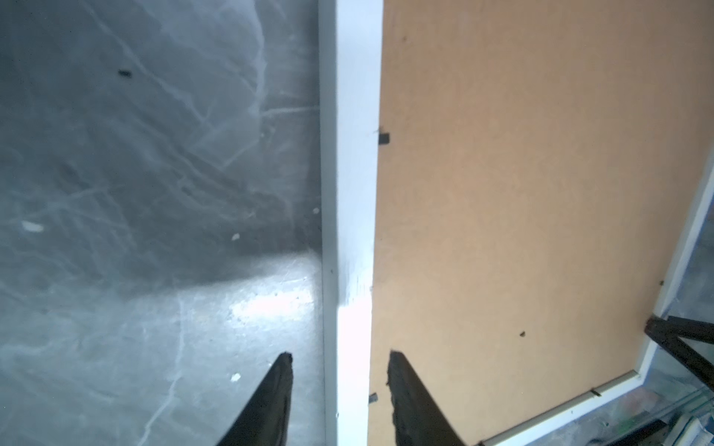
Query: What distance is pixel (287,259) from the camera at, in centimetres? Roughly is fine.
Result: Estimated at 13 cm.
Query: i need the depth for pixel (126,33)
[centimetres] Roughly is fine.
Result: 9 cm, roughly.
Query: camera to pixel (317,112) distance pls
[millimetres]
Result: Its depth is about 117 mm.
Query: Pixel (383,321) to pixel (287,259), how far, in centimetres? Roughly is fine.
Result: About 7 cm apart.
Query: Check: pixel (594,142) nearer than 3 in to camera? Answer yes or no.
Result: No
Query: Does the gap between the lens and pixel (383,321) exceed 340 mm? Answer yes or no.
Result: No
